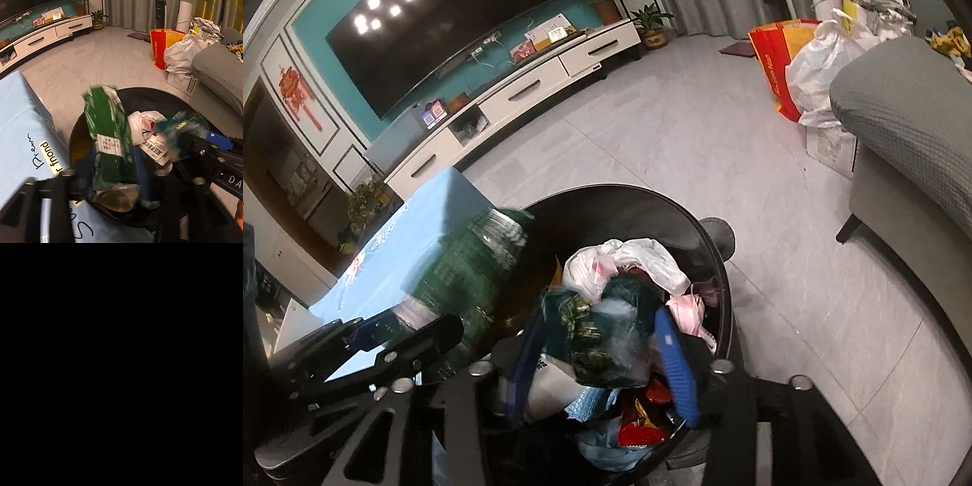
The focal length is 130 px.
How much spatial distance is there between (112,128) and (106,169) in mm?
39

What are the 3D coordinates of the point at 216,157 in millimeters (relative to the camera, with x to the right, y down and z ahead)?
(81, 31, 84)

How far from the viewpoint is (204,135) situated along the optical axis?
0.15 m

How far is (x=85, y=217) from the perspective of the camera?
115 mm

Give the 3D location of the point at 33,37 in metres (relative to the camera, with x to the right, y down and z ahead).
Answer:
(-1.082, -1.050, 1.050)

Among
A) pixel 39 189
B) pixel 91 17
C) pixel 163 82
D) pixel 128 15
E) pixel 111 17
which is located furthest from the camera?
pixel 111 17

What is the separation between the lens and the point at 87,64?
3.531 feet

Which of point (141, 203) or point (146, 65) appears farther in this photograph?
point (146, 65)

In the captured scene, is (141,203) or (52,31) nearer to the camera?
(141,203)

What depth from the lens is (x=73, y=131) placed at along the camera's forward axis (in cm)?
17.1

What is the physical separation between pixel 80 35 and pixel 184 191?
2.22 meters

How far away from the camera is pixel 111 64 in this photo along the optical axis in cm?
106.4

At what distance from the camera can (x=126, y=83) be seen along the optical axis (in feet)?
2.98

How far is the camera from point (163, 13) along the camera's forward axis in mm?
1080

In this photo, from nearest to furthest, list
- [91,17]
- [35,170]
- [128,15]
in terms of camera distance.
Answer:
1. [35,170]
2. [91,17]
3. [128,15]

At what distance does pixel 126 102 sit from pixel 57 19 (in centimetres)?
190.1

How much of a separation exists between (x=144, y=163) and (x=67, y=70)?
1.17 m

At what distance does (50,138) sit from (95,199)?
0.378 ft

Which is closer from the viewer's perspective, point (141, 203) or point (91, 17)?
point (141, 203)

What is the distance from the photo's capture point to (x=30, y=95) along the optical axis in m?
0.25

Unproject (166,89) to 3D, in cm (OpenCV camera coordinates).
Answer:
(32.8, -23.3, 87.7)

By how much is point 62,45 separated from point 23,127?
176.1 cm

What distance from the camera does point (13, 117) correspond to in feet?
0.64
